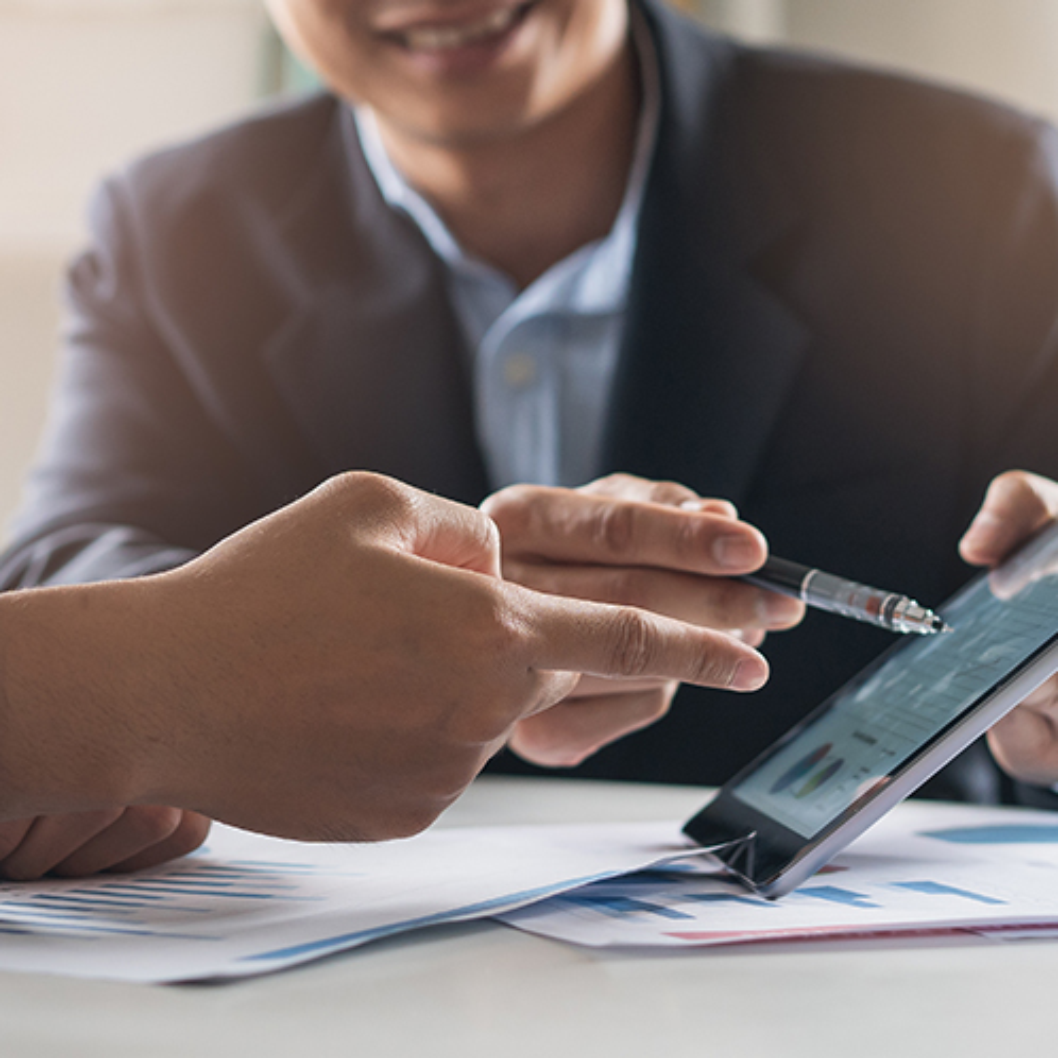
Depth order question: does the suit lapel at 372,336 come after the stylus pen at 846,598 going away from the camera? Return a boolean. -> True
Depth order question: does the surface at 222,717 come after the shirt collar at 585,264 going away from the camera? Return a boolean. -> False
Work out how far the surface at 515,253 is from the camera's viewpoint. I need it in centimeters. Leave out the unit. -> 100.8
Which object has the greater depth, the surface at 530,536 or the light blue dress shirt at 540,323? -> light blue dress shirt at 540,323
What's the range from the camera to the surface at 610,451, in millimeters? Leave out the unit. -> 922
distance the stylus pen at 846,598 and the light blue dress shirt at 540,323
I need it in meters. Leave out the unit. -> 0.390
